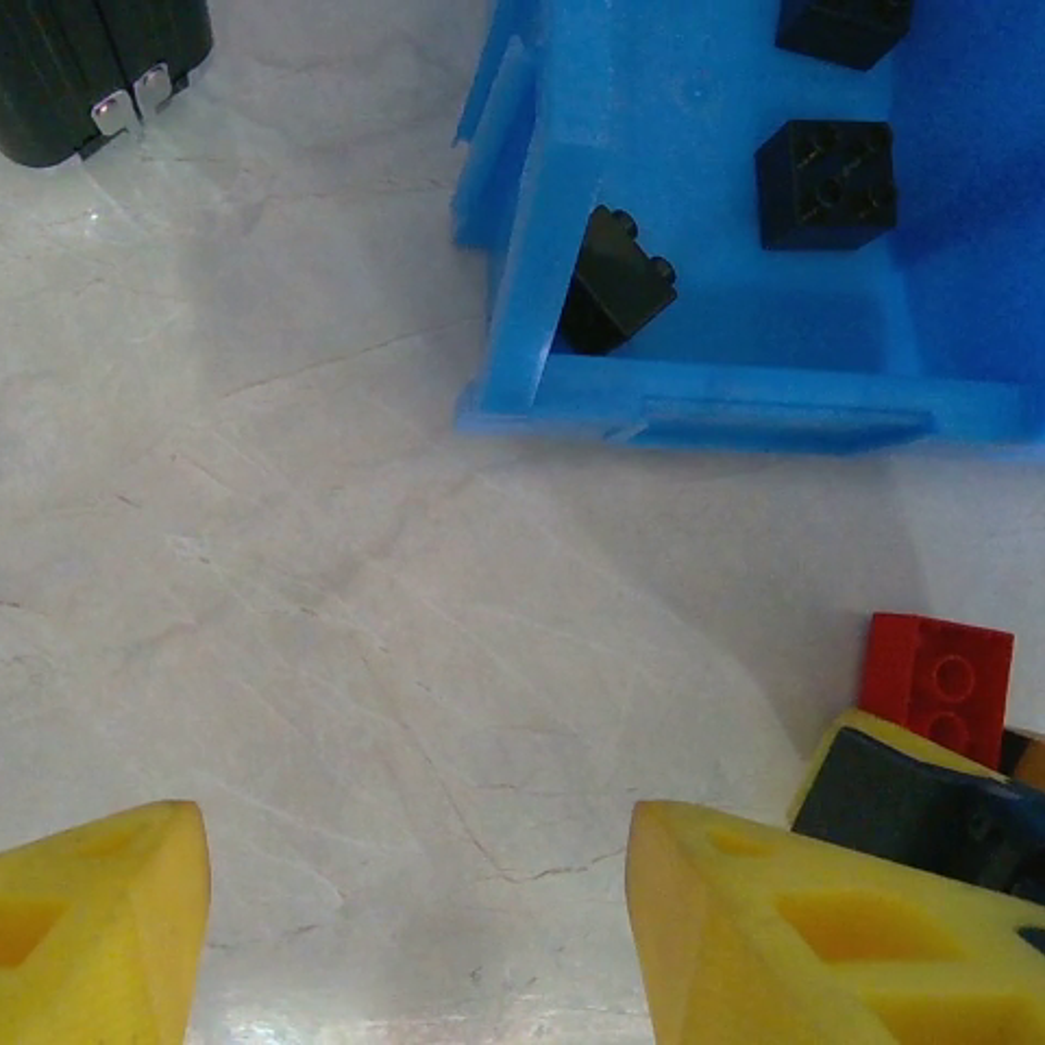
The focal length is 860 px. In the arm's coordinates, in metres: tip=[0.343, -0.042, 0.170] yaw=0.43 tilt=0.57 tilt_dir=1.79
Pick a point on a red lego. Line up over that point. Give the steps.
Red lego: at (932, 673)
Going straight down, the gripper lands at: (341, 706)
Error right in the image: about 0.165 m
Error up in the image: about 0.008 m
Image right, in the arm's axes = (cos(yaw), sin(yaw)) = (cos(0.43), sin(0.43)) = (0.909, 0.417)
Image up, in the arm's axes = (-sin(yaw), cos(yaw)) = (-0.417, 0.909)
Move = error right * image right + error up * image up = 0.165 * (0.909, 0.417) + 0.008 * (-0.417, 0.909) = (0.147, 0.076) m
Target = tip + move = (0.343, -0.042) + (0.147, 0.076) = (0.490, 0.034) m
Length of the move = sqrt(0.147^2 + 0.076^2) = 0.165 m
Lined up before moving (within 0.02 m)? 0.165 >= 0.02, so no
